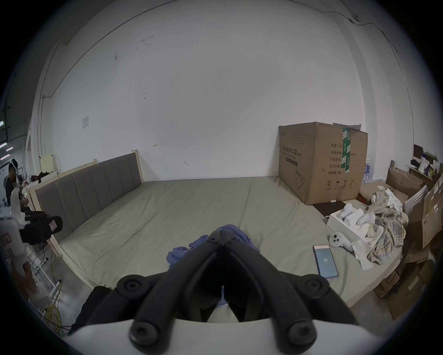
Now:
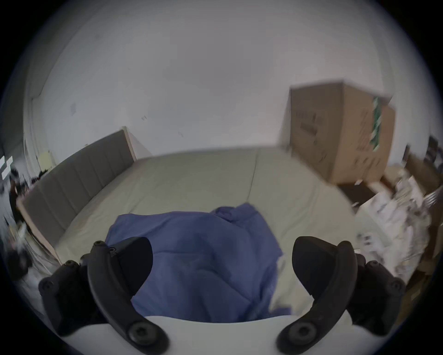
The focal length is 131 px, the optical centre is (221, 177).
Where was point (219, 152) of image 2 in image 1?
[219, 181]
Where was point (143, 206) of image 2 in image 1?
[160, 218]
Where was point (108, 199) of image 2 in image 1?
[122, 211]
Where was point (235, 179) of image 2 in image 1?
[233, 201]
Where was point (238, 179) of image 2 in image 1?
[235, 201]
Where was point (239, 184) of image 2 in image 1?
[236, 205]
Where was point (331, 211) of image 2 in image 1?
[306, 221]
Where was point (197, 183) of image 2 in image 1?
[204, 203]
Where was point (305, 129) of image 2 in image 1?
[289, 163]
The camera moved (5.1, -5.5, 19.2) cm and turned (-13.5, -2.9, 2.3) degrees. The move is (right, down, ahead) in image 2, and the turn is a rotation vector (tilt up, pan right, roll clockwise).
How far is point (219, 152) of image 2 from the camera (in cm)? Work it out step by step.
In image 1: (219, 181)
Lens distortion: small
Corrected for the turn = (219, 181) rotated by (13.5, 2.9, -2.3) degrees = (225, 150)
Shift in x = 225 − 219 = 6 px, too small to triangulate
Estimated depth ≈ 94.7 cm
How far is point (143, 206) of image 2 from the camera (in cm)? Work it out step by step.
In image 1: (160, 218)
Lens distortion: too large to triangulate
Estimated depth ≈ 50.9 cm
